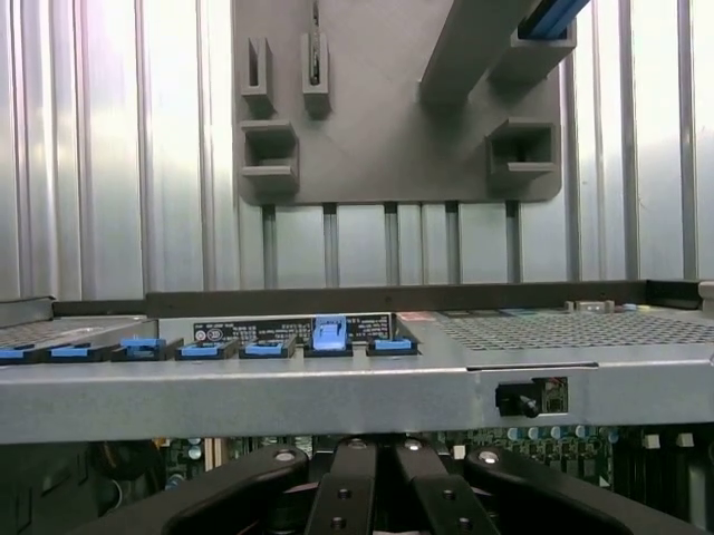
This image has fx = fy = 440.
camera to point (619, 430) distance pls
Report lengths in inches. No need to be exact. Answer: 10 in
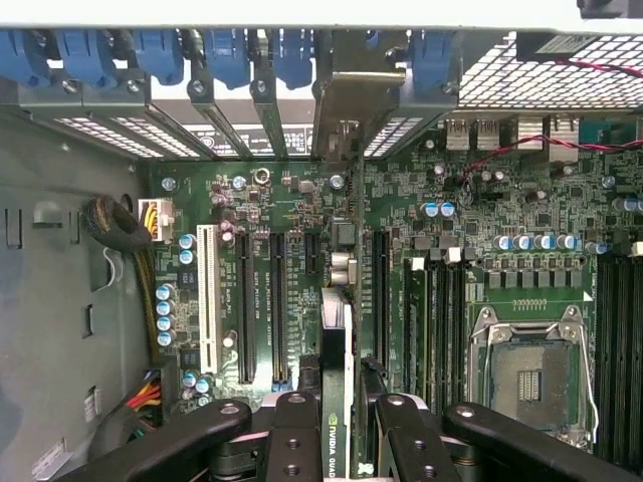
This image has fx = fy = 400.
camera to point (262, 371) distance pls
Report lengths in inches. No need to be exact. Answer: 9 in
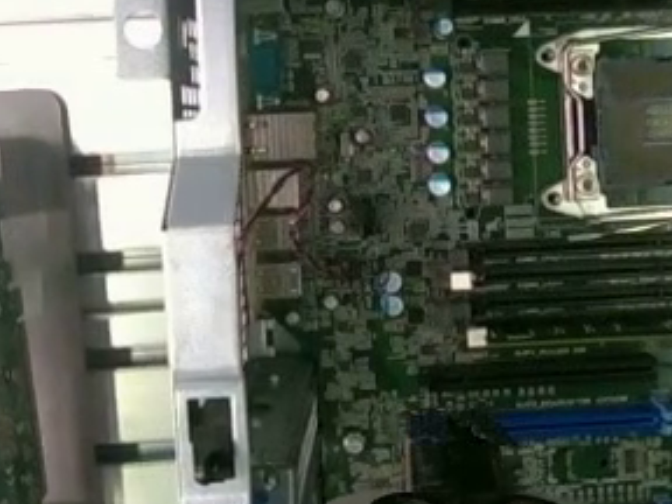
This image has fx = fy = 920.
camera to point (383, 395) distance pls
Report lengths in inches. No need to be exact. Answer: 15 in
